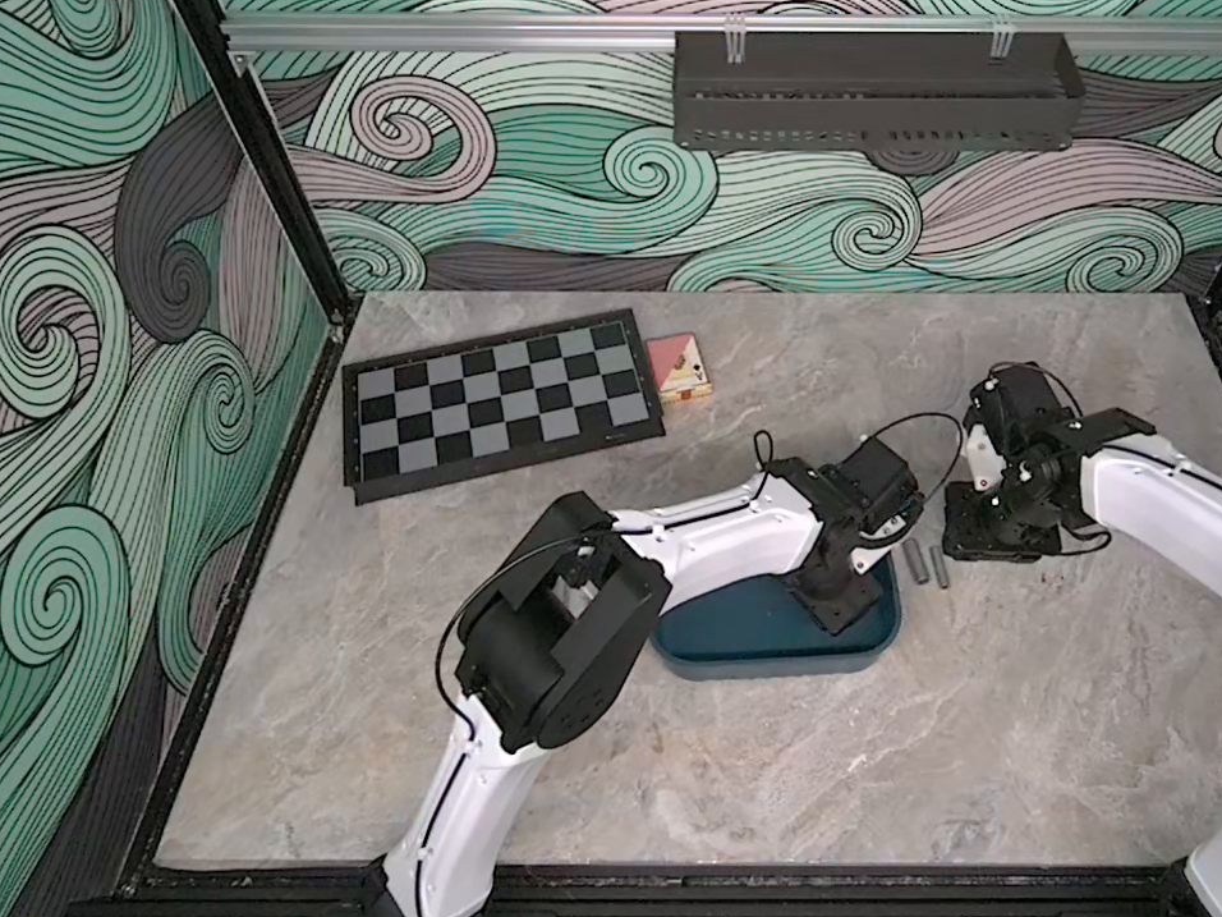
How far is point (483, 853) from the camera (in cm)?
61.2
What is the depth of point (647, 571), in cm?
54.3
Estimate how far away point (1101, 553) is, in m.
0.75
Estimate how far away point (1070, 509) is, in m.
0.68
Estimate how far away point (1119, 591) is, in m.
0.97
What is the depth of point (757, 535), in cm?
63.8
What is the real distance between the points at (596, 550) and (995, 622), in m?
0.53
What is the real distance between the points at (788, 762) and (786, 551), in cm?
29.3
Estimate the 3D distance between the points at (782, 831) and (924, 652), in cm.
22.0
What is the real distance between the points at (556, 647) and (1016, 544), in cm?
42.8
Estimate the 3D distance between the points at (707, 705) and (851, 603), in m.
0.17
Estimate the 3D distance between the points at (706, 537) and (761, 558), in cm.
7.1
